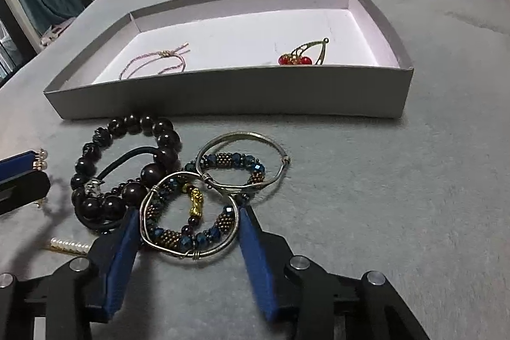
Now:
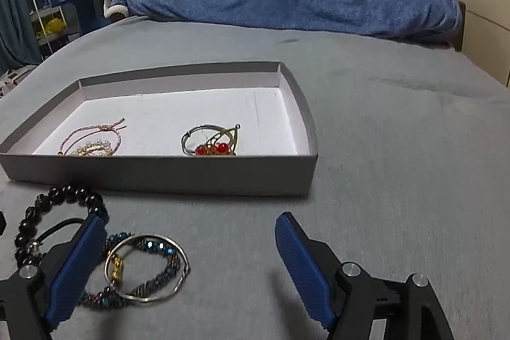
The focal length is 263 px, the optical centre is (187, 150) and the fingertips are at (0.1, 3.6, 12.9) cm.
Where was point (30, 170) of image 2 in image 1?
[86, 104]
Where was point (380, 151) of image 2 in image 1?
[461, 81]
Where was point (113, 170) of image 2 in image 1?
[184, 90]
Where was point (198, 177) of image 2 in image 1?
[283, 92]
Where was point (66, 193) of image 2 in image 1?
[128, 123]
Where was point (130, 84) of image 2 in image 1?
[187, 11]
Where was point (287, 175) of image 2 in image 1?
[381, 92]
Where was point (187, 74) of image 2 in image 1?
out of view
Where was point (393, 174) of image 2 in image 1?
[479, 105]
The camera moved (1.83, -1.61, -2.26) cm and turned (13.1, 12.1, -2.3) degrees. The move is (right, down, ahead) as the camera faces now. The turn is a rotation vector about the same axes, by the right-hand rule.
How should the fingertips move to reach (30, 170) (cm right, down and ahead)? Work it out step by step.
In image 1: (86, 104)
Lens distortion: too large to triangulate
Depth ~ 21.4 cm
Right of the camera ~ -14.7 cm
Down from the camera ~ 1.9 cm
From the fingertips = (right, down, depth) - fingertips = (-14.7, 1.9, 21.4) - (0.1, 3.6, 12.9) = (-14.8, -1.7, 8.5) cm
Between the fingers? no
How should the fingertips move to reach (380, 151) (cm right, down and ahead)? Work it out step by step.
In image 1: (461, 81)
Lens distortion: too large to triangulate
Depth ~ 19.8 cm
Right of the camera ~ 18.1 cm
Down from the camera ~ 0.1 cm
From the fingertips = (right, down, depth) - fingertips = (18.1, 0.1, 19.8) - (0.1, 3.6, 12.9) = (18.0, -3.5, 6.9) cm
Between the fingers? no
